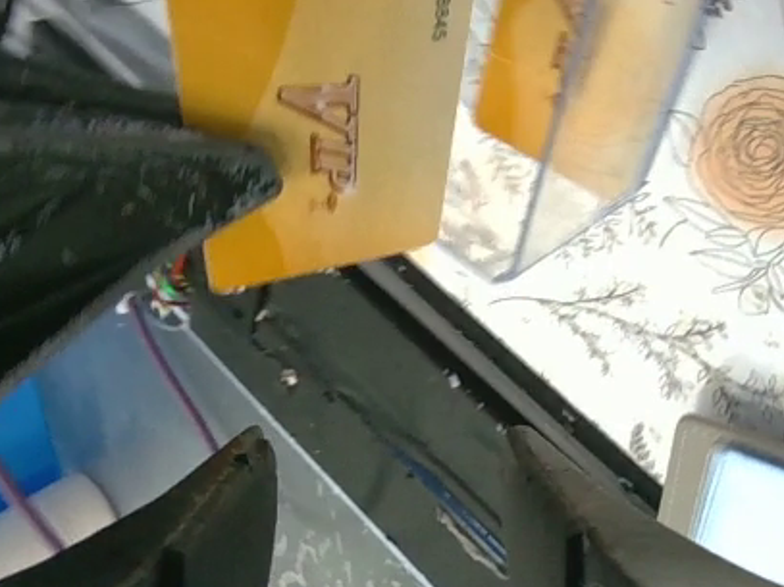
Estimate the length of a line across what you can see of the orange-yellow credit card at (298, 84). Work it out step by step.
Physical size ≈ 5.1 cm
Edge pixels: (180, 98), (461, 66)
Size in pixels = √((461 − 180)² + (98 − 66)²) = 283 px
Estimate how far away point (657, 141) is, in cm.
23.1
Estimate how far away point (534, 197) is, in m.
0.268
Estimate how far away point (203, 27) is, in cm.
13.3
